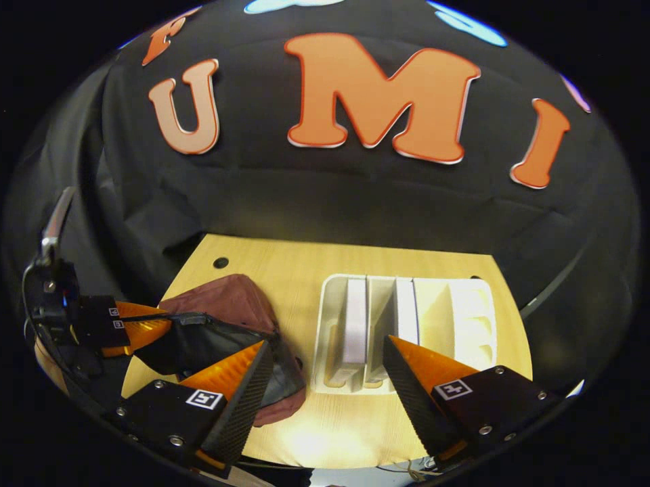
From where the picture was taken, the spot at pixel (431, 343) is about 395 millimetres away.
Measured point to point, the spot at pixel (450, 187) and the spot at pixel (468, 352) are 416 millimetres apart.
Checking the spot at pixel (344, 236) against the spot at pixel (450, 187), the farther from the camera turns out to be the spot at pixel (344, 236).
